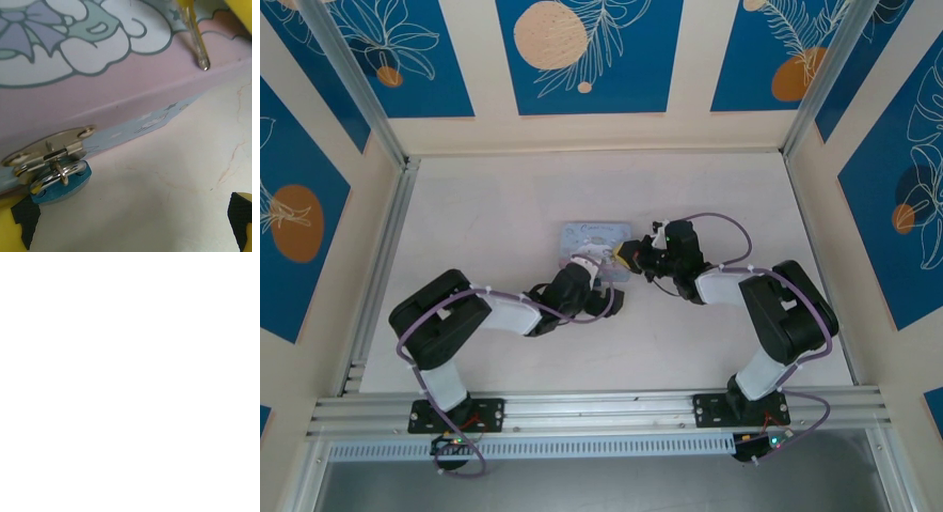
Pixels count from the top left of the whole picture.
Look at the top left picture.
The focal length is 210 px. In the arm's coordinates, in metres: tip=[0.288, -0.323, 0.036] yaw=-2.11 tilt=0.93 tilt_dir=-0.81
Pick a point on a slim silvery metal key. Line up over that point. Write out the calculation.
Slim silvery metal key: pixel (195, 38)
Spot straight below the gripper: (119, 207)
Gap right in the image ≈ 0.001 m
Gap up in the image ≈ 0.044 m
Image right, in the arm's axes = (cos(yaw), sin(yaw)) = (cos(-2.11), sin(-2.11)) = (-0.513, -0.858)
Image up, in the arm's axes = (-sin(yaw), cos(yaw)) = (0.858, -0.513)
Move = gap right · image right + gap up · image up = 0.001 · (-0.513, -0.858) + 0.044 · (0.858, -0.513) = (0.037, -0.023) m
New position = tip + move = (0.288, -0.323) + (0.037, -0.023) = (0.325, -0.346) m
Length of the move = √(0.037² + (-0.023)²) = 0.044 m
Lined up before the move (within 0.02 m)? 0.044 ≥ 0.02, so no
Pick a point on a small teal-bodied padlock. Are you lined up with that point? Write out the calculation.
Small teal-bodied padlock: pixel (60, 183)
Spot straight below the gripper: (119, 207)
Gap right in the image ≈ -0.032 m
Gap up in the image ≈ 0.007 m
Image right, in the arm's axes = (cos(yaw), sin(yaw)) = (cos(-2.11), sin(-2.11)) = (-0.513, -0.858)
Image up, in the arm's axes = (-sin(yaw), cos(yaw)) = (0.858, -0.513)
Move = gap right · image right + gap up · image up = -0.032 · (-0.513, -0.858) + 0.007 · (0.858, -0.513) = (0.022, 0.024) m
New position = tip + move = (0.288, -0.323) + (0.022, 0.024) = (0.310, -0.299) m
Length of the move = √(0.022² + 0.024²) = 0.033 m
Lined up (within 0.02 m)? 0.033 ≥ 0.02, so no
